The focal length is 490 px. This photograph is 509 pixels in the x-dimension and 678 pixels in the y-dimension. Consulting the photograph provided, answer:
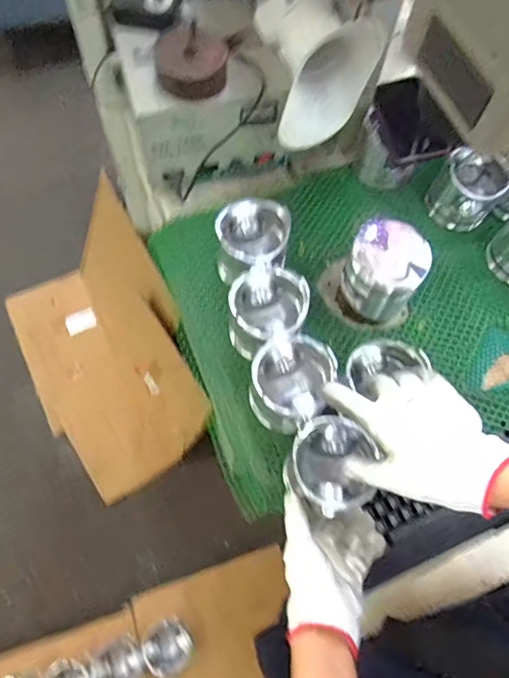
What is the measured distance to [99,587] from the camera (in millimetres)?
1250

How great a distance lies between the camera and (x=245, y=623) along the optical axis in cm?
113.2

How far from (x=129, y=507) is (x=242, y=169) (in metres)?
0.94

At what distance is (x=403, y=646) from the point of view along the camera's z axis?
472mm

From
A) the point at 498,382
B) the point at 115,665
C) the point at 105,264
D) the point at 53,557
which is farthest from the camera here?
the point at 105,264

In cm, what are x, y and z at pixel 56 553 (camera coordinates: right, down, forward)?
(-50.8, 54.9, 126.5)

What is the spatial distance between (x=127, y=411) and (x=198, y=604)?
0.55m

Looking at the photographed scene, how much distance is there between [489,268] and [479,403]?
0.21m

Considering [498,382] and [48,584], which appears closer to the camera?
[498,382]

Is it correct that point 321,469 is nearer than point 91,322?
Yes

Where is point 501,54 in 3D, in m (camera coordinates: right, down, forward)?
(0.141, -0.162, 0.281)

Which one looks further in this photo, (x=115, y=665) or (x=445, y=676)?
(x=115, y=665)

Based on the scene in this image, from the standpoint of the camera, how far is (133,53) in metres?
0.64

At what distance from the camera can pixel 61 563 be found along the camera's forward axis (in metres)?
1.26

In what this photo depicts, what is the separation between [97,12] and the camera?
0.71 meters

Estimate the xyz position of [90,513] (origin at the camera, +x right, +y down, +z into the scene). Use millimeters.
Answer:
(-430, 457, 1293)

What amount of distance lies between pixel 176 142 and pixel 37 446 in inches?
38.91

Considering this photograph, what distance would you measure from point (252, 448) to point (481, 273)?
40.9cm

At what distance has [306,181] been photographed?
0.77 m

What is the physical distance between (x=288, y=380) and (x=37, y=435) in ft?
3.28

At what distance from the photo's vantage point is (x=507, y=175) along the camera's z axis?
2.262ft

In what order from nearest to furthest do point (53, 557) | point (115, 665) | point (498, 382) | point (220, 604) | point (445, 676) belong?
point (445, 676) < point (498, 382) < point (115, 665) < point (220, 604) < point (53, 557)

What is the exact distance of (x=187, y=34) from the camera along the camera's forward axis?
1.985 feet
